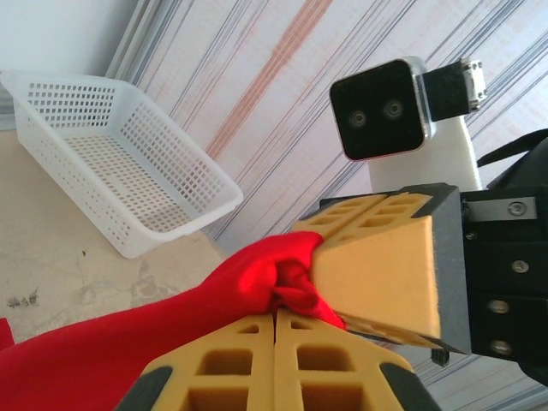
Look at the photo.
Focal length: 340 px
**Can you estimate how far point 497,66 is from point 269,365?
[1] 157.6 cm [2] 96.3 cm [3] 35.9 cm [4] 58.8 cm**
[4]

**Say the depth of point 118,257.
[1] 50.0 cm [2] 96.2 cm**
[1]

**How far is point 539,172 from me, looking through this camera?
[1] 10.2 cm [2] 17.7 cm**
[2]

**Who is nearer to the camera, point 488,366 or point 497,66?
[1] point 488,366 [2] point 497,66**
[2]

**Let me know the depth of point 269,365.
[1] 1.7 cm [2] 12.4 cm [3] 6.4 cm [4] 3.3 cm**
[3]

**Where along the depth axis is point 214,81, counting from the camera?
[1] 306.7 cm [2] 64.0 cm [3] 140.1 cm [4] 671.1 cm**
[2]

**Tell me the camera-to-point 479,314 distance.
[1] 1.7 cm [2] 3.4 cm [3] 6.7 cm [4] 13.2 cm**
[4]

